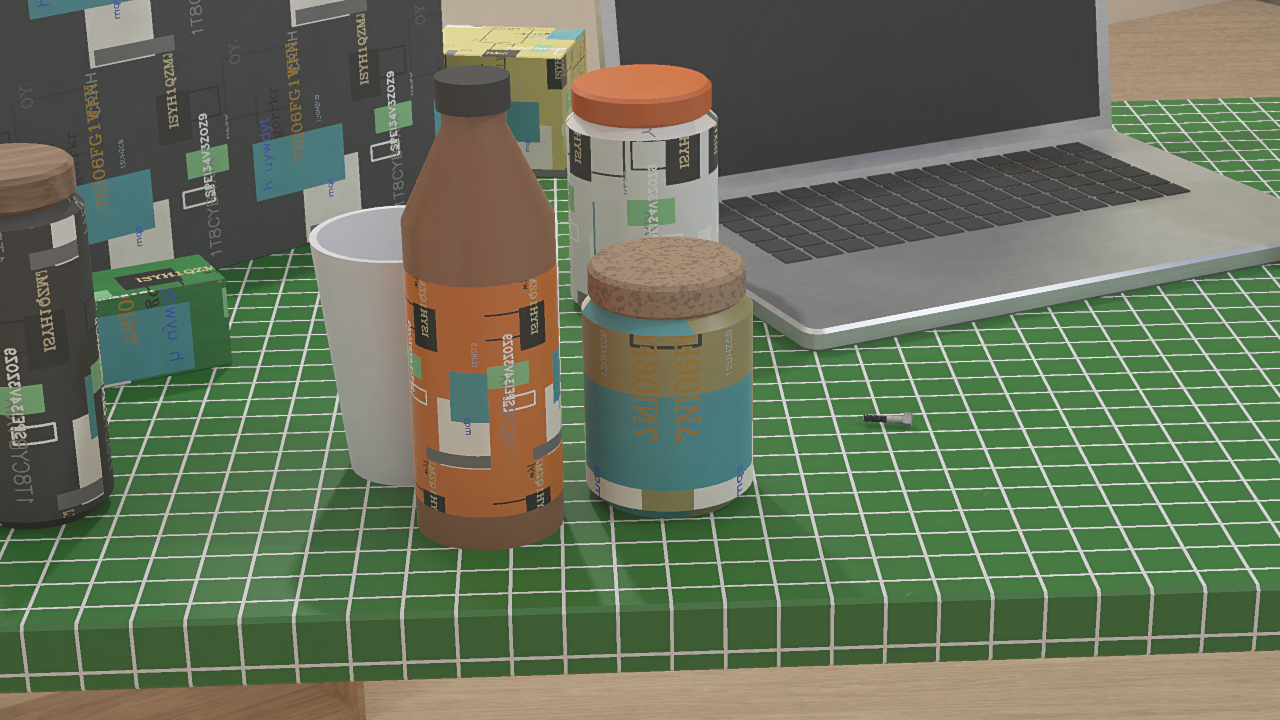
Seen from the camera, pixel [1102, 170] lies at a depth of 143 cm.
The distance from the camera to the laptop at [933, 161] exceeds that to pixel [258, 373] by 27 cm.
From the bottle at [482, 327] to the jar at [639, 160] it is 26 cm.
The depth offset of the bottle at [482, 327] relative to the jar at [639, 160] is -24 cm.
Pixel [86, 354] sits 101 cm from the camera.
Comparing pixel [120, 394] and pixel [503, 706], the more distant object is pixel [503, 706].
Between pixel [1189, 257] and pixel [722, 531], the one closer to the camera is pixel [722, 531].
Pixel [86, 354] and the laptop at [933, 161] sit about 61 cm from each other.
